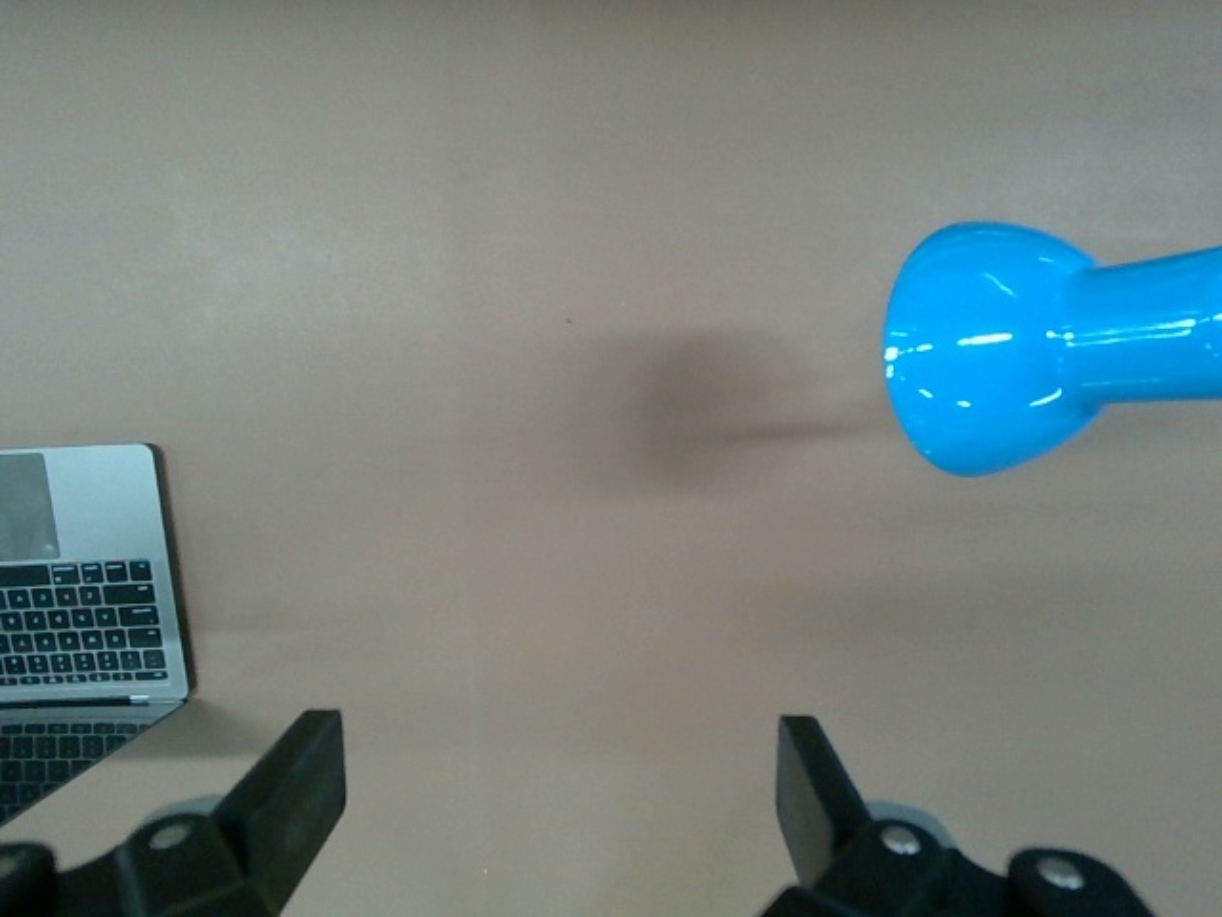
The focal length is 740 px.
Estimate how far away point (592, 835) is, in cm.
62.2
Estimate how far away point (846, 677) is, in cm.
60.0
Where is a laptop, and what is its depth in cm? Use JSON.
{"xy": [96, 658], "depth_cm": 59.2}
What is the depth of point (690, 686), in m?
0.601
